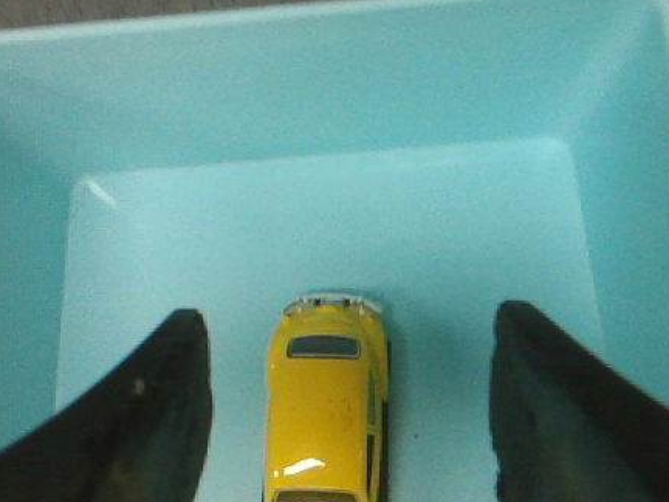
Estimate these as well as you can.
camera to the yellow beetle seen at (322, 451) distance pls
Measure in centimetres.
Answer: 25.5
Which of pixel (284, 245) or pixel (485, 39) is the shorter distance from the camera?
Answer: pixel (485, 39)
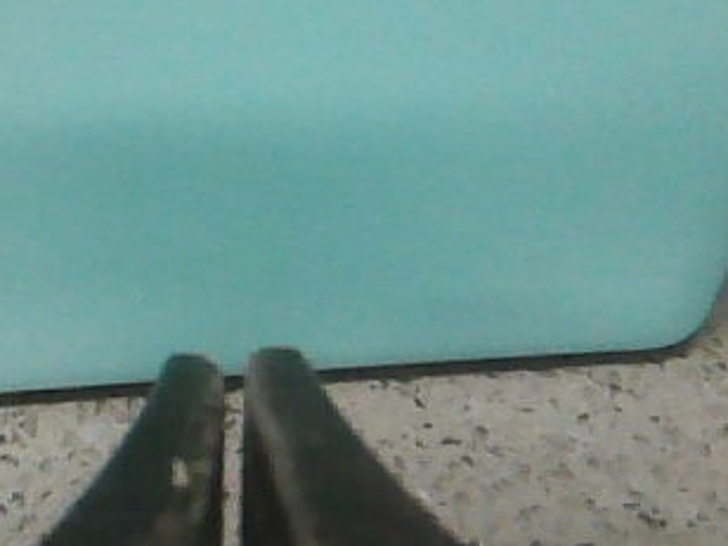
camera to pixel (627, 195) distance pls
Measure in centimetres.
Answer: 16.1
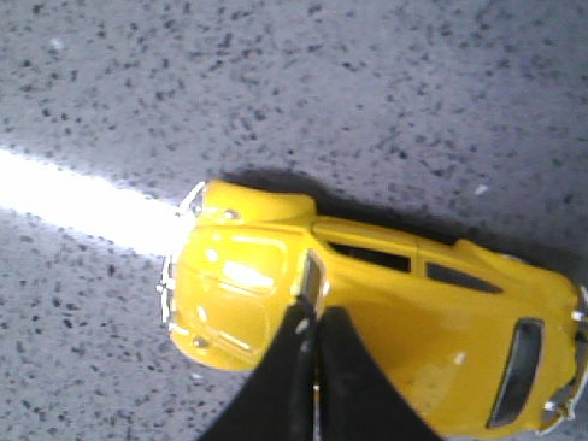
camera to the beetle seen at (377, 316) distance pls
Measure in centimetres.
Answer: 12.8
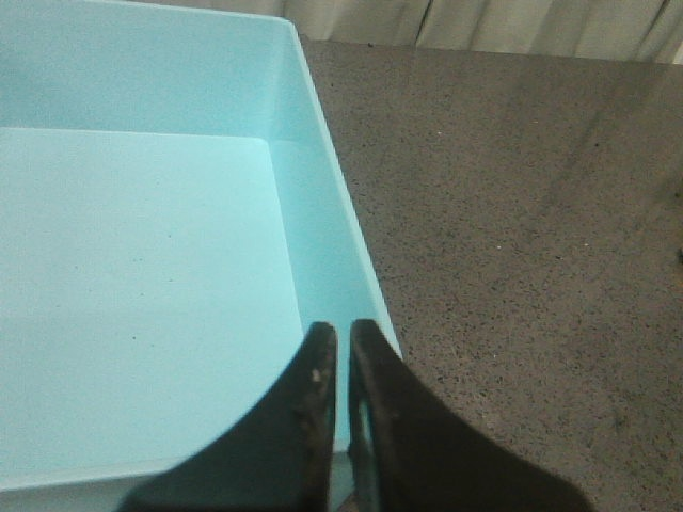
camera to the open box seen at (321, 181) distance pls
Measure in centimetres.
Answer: 27.8
